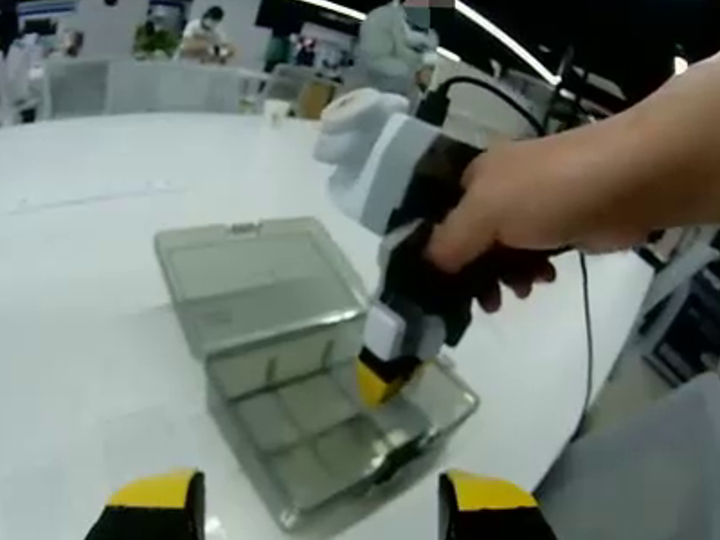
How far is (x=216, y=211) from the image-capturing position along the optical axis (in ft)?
1.624

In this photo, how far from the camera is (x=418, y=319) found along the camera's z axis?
0.199 metres

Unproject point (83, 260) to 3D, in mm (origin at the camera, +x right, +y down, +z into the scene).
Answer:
(-288, -18, 327)

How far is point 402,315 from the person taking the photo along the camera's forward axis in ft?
0.648

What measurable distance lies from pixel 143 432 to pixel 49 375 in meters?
0.093

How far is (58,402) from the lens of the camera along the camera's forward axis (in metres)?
0.192

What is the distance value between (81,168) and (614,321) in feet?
3.362

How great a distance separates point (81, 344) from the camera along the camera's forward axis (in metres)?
0.242

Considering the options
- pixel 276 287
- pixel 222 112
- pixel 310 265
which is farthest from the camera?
pixel 222 112

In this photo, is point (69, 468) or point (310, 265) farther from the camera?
point (310, 265)

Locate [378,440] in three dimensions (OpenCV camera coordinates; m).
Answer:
(0.016, 0.124, 0.262)

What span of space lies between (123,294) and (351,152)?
253 millimetres

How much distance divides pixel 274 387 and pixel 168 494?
0.200m

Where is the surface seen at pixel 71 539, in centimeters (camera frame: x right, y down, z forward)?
(-15.6, 14.5, 12.4)

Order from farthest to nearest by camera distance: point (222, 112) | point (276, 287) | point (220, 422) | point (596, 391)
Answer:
1. point (222, 112)
2. point (596, 391)
3. point (276, 287)
4. point (220, 422)

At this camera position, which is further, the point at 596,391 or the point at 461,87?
the point at 461,87

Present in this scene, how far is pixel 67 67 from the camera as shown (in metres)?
1.173

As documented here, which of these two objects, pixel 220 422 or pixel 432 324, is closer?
pixel 432 324

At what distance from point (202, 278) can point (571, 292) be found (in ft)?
2.156

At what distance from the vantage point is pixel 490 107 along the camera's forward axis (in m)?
1.368

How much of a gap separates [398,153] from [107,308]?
0.904ft

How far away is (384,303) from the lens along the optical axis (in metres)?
0.203

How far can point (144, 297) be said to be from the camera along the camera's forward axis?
12.26 inches
